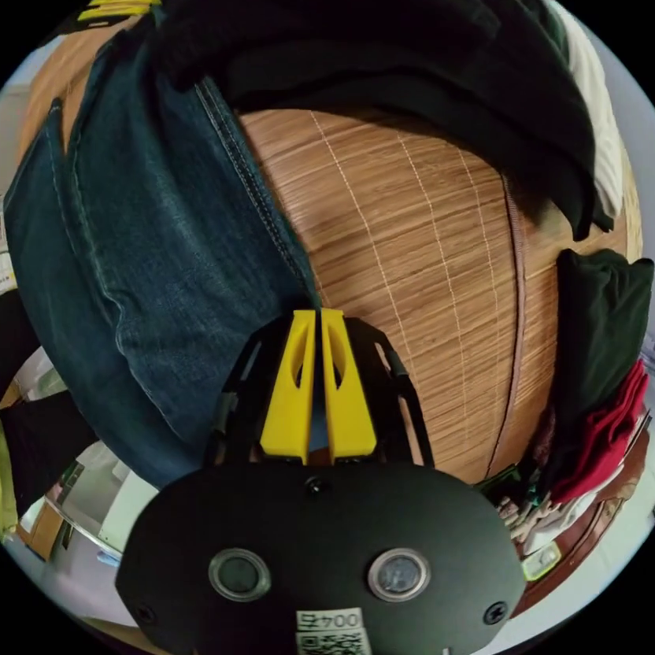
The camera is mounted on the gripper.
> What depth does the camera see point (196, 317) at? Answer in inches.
About 5.9 inches
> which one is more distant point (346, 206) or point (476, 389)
Point (476, 389)
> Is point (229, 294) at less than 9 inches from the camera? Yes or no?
Yes
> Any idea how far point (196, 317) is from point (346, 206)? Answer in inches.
About 5.3 inches
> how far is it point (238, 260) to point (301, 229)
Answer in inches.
About 1.9 inches
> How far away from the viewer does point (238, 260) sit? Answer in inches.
About 5.4 inches
